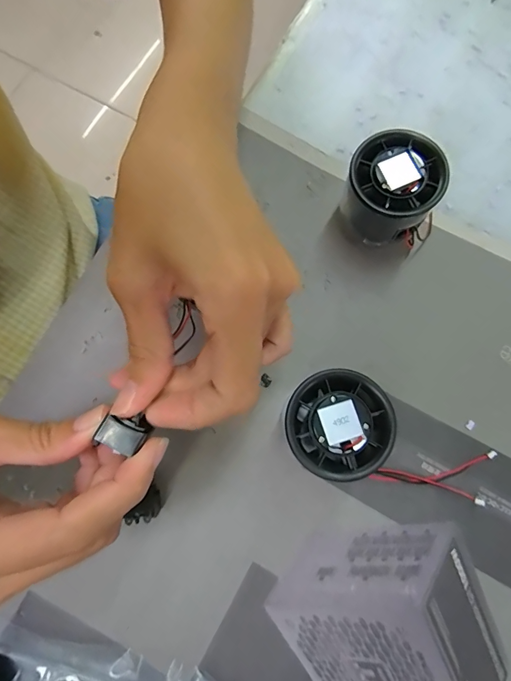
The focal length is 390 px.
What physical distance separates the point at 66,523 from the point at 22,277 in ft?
0.926

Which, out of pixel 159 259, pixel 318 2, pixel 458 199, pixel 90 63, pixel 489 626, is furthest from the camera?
pixel 90 63

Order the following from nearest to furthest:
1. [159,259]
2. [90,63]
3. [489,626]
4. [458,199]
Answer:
[159,259] → [489,626] → [458,199] → [90,63]

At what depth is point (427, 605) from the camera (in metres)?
0.226

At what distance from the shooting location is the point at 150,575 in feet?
0.768

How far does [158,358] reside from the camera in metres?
0.157

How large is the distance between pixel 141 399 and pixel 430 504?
0.195 meters

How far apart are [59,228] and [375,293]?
11.36 inches

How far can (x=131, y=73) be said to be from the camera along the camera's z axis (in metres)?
1.255

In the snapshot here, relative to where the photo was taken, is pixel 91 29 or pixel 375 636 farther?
pixel 91 29

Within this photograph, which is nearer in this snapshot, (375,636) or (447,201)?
(375,636)

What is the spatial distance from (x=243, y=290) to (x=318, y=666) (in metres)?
0.231

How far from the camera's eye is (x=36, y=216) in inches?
13.92

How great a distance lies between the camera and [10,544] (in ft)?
0.421

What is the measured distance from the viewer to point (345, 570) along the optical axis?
0.233 meters

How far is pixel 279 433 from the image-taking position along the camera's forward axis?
0.252 meters

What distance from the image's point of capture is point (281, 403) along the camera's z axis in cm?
25.4

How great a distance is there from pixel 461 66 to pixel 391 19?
0.225 feet

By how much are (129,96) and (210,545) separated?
1.410m

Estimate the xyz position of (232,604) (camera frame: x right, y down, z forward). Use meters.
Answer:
(-0.014, 0.159, 0.229)

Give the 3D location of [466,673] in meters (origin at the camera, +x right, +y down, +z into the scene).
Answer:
(0.122, 0.193, 0.218)

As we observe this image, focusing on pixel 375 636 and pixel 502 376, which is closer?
pixel 375 636

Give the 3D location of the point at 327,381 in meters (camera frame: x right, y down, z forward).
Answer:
(0.039, 0.022, 0.208)
